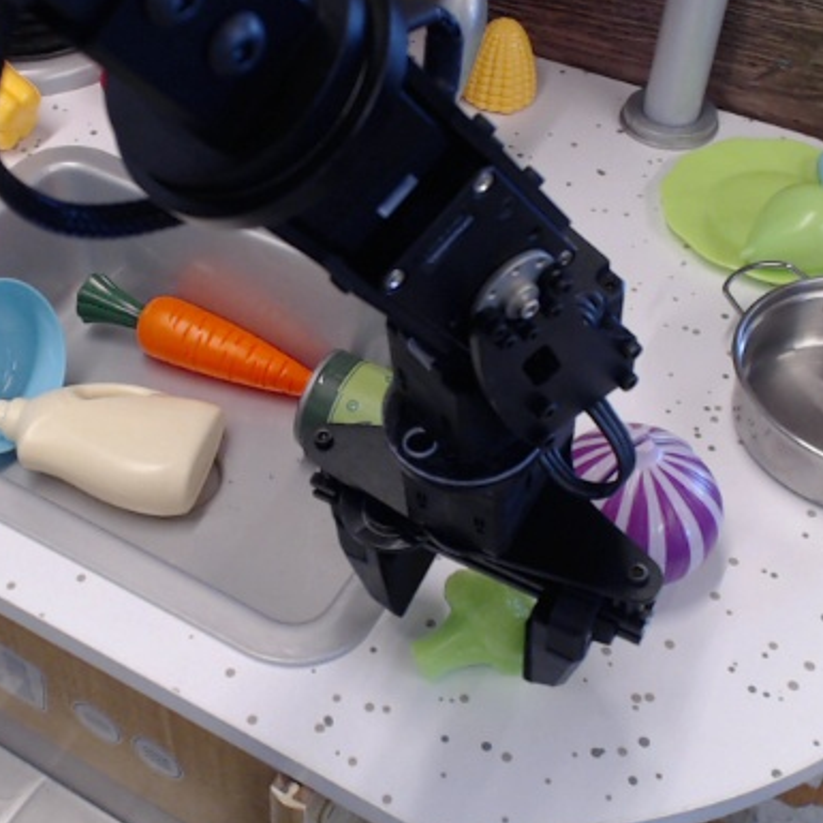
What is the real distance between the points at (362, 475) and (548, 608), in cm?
6.0
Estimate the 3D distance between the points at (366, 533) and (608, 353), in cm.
10.7
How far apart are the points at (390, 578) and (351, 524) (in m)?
0.030
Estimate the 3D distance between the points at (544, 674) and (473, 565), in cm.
4.0
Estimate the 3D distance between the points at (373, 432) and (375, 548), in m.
0.032
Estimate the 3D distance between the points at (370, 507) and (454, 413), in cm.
8.8
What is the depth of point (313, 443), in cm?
35.9
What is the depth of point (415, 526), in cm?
34.2
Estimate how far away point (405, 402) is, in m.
0.304
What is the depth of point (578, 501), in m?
0.338
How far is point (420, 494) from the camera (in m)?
0.326
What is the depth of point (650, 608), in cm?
33.7
